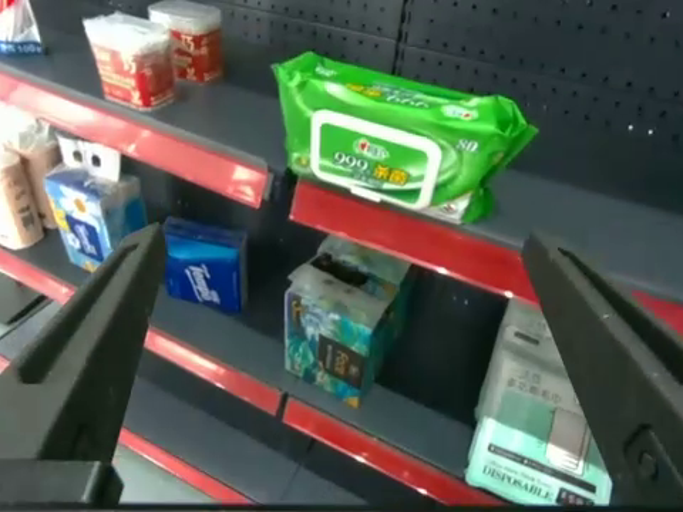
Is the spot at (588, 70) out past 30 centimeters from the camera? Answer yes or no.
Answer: Yes
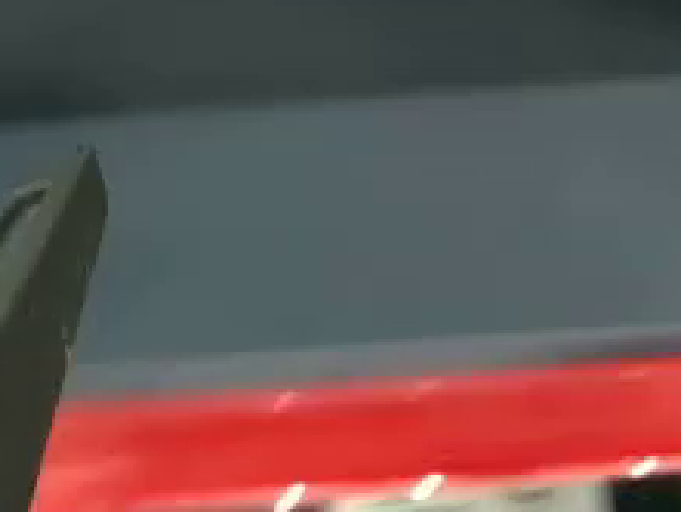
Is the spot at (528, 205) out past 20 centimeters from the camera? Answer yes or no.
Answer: Yes
